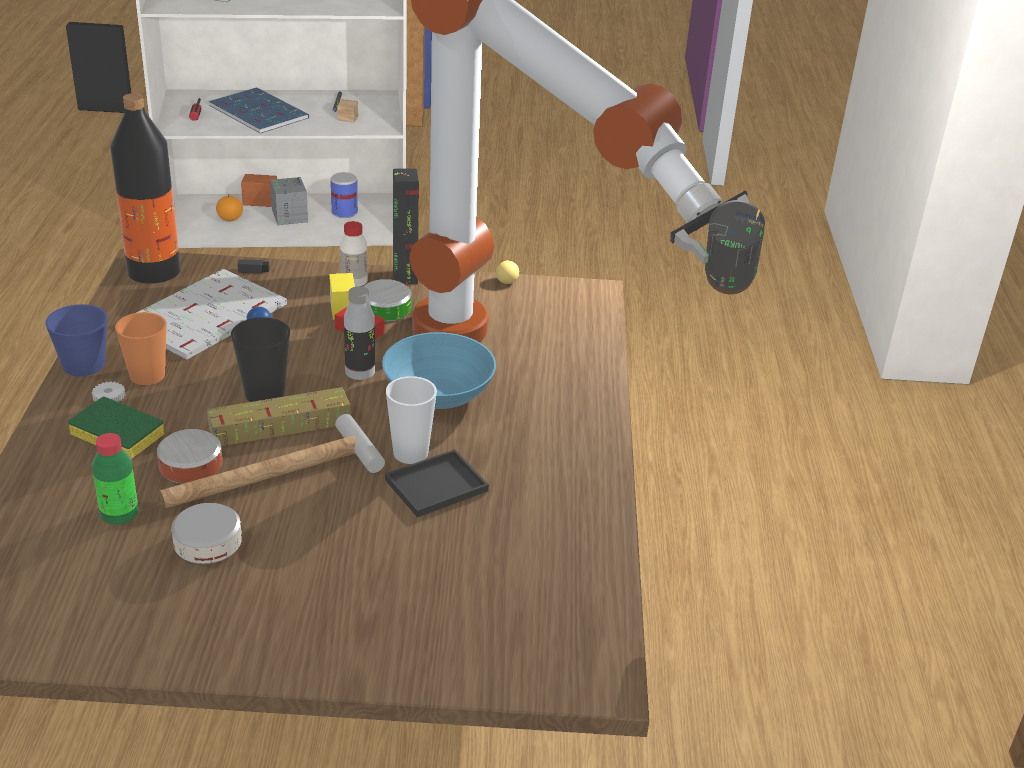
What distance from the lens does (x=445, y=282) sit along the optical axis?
2.001 m

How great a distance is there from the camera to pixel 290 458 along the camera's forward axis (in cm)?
178.3

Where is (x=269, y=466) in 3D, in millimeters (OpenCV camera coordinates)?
(-327, 111, 1768)

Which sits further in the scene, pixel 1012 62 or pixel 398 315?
pixel 1012 62

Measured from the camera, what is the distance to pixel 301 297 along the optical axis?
217.4 cm

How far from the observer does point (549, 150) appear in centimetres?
415.1

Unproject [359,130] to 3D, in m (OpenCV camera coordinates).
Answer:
(-0.399, -0.663, 3.425)

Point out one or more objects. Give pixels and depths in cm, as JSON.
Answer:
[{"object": "can", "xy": [189, 455], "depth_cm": 176.0}, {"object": "bowl", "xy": [443, 365], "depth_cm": 200.6}]

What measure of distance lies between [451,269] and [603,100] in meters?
0.351

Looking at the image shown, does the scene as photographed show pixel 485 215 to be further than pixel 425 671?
Yes

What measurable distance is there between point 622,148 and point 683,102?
110.21 inches

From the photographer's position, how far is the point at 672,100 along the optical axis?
1.864 m

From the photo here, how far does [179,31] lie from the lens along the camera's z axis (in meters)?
3.493

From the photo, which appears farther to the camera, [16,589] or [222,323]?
[222,323]

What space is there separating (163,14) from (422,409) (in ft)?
5.978

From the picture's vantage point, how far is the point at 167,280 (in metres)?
2.196

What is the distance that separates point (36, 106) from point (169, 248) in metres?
2.370

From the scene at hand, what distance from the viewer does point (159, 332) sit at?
190.4cm
